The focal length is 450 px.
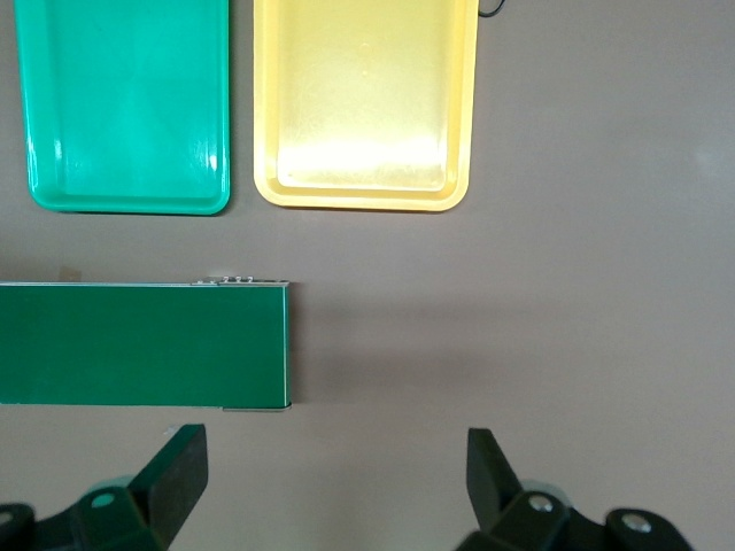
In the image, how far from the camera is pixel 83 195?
0.57m

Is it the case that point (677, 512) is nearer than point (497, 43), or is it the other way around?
point (497, 43)

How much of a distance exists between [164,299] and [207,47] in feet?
1.04

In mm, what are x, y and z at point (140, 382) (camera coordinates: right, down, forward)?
(-279, 128, 535)

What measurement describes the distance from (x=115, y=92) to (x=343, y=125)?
293mm

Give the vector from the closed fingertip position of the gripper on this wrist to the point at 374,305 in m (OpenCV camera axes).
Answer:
(0.017, -0.022, 0.430)

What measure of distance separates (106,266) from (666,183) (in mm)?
745

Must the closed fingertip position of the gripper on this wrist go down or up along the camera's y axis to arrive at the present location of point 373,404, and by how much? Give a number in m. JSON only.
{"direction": "down", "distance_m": 0.116}

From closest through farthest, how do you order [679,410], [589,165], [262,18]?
[262,18]
[589,165]
[679,410]

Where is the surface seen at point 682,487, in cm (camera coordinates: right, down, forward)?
(44.4, 29.9, 62.5)

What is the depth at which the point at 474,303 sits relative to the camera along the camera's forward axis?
59.3cm

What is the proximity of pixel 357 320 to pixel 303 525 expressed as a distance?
312mm

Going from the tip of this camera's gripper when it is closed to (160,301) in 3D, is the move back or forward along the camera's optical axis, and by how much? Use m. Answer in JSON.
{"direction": "forward", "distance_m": 0.361}

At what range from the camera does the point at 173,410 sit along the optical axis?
0.61 m

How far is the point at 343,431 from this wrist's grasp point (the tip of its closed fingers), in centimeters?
47.9

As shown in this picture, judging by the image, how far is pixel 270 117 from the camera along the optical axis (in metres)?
0.55

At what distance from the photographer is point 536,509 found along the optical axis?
0.10m

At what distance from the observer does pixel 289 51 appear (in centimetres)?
55.2

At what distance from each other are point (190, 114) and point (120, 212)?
0.521 feet

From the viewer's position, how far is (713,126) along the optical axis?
0.56 meters

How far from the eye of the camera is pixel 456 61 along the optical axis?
0.55m

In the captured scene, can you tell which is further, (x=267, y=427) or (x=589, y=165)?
(x=267, y=427)

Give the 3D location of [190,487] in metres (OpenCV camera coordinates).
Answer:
(-0.056, 0.065, 0.136)

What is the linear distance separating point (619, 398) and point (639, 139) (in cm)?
34.8

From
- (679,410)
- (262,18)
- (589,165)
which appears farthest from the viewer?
(679,410)

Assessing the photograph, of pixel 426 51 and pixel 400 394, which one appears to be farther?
pixel 400 394

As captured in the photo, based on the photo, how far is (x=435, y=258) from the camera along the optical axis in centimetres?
58.6
